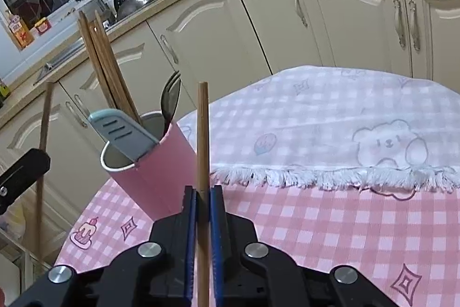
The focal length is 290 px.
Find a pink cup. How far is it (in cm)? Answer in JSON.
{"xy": [158, 179], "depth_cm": 24.2}
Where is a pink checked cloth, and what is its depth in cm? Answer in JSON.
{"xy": [435, 253], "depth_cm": 15.2}
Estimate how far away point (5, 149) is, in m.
1.03
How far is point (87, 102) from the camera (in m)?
1.13
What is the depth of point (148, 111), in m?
1.26
